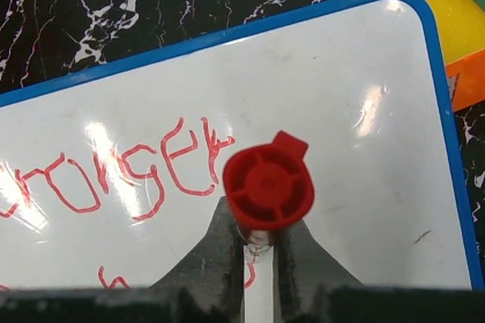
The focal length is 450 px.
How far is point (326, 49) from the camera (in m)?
0.20
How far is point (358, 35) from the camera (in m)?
0.20
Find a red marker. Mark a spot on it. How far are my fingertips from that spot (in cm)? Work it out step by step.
Where the fingertips would meet: pixel (262, 214), depth ≈ 14.9 cm
Red marker: pixel (267, 181), depth ≈ 8.4 cm
Ahead = object depth - fingertip depth = 8.4 - 14.9 = -6.5 cm
Right of the fingertips ≈ 0.2 cm
Down from the fingertips ≈ -1.4 cm
Total distance = √(ahead² + right² + down²) = √((-6.5)² + 0.2² + (-1.4)²) = 6.7 cm
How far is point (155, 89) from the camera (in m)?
0.21
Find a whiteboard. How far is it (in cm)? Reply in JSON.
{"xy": [76, 179], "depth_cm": 21.7}
